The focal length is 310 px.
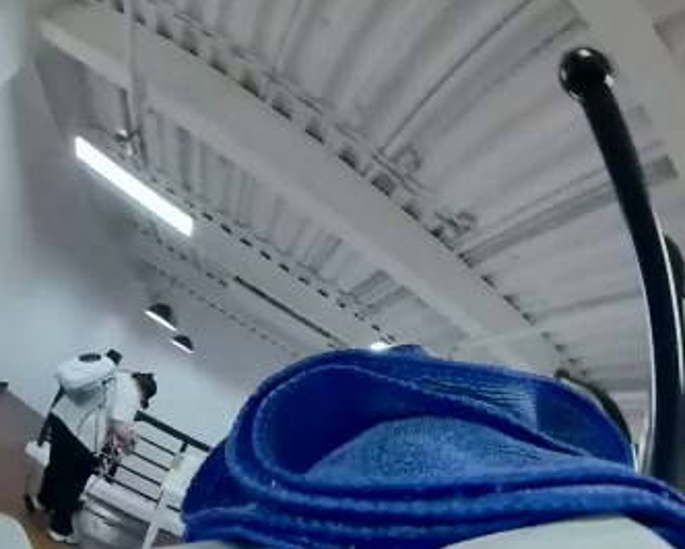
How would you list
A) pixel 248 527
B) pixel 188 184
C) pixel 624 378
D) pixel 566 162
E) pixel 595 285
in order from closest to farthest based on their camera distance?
pixel 248 527
pixel 566 162
pixel 595 285
pixel 624 378
pixel 188 184

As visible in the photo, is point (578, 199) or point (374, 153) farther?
point (374, 153)

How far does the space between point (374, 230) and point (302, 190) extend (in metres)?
0.435

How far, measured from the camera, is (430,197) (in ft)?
5.647

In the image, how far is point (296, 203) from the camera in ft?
6.053

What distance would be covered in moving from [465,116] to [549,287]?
3.813ft

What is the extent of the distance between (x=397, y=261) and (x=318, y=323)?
201.5cm

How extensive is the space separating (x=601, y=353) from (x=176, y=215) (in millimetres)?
3262

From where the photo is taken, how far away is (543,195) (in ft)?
4.241

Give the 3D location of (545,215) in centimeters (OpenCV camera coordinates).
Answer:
(97.4, -34.5, 135.6)

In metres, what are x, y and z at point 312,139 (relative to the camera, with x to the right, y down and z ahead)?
(-0.190, -0.758, 1.834)

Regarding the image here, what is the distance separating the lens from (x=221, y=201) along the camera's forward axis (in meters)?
2.938

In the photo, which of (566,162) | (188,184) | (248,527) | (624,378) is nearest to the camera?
(248,527)

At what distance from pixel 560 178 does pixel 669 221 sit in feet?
1.835

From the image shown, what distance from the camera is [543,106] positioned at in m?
1.028

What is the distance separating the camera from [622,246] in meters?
1.175

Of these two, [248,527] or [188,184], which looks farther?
[188,184]

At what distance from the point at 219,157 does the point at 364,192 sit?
4.147ft

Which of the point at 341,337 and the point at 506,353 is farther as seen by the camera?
the point at 341,337

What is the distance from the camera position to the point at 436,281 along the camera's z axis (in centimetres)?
183.1

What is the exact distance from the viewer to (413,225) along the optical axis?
189.1 centimetres

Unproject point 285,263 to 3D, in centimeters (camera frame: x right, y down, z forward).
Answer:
(-56.7, -11.8, 331.4)

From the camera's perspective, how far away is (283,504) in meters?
0.065
